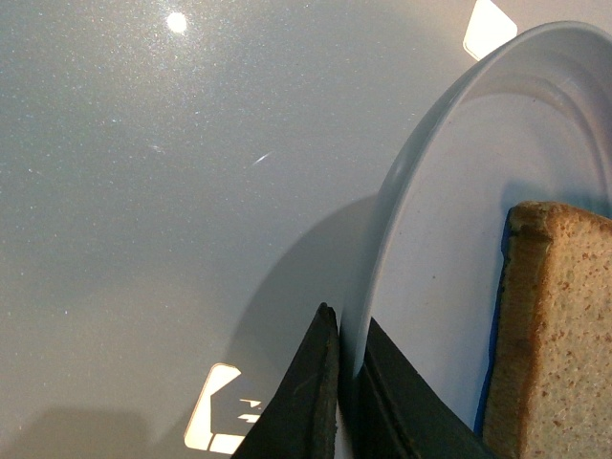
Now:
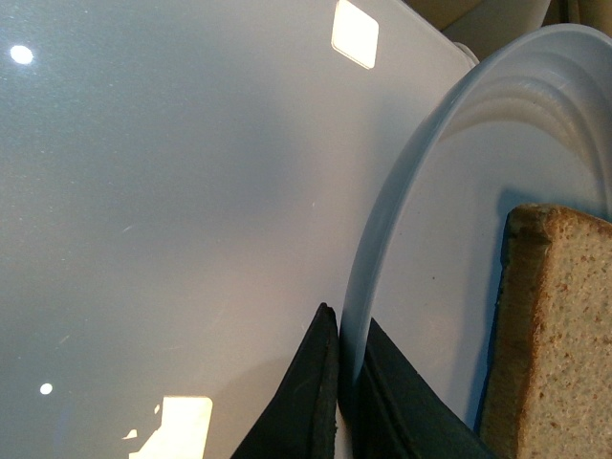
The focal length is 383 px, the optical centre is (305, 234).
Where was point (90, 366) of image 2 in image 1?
hidden
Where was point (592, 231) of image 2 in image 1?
moved
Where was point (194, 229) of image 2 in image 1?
hidden
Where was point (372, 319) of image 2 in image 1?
on the gripper
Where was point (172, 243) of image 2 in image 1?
hidden
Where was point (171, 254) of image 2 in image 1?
hidden
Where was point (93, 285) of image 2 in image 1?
hidden
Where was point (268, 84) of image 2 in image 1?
out of view
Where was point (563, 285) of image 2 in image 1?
moved
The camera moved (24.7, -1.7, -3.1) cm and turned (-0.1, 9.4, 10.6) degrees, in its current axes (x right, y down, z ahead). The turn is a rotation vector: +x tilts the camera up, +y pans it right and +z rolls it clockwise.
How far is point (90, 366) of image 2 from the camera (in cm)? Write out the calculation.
Match in image 1: hidden, so can't triangulate
Depth ~ 28.0 cm
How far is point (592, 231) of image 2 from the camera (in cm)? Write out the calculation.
Match in image 1: it moved, so can't triangulate
Depth ~ 14.2 cm
